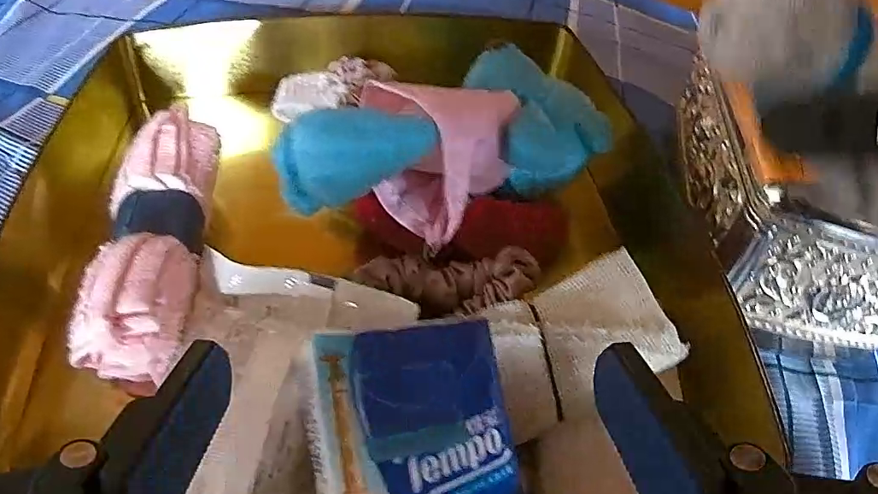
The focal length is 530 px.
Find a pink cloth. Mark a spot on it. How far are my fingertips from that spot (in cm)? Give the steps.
Where the fingertips would meet: at (410, 336), depth ≈ 13.1 cm
Pink cloth: at (431, 191), depth ≈ 19.9 cm
Forward = object depth - fingertip depth = 19.9 - 13.1 = 6.8 cm
Right of the fingertips ≈ 0.8 cm
Down from the fingertips ≈ -3.8 cm
Total distance = √(forward² + right² + down²) = √(6.8² + 0.8² + (-3.8)²) = 7.8 cm
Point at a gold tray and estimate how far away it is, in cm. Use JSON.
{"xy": [14, 400], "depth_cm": 15.2}
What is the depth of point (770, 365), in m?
0.20
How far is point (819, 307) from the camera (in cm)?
17.1
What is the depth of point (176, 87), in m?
0.30
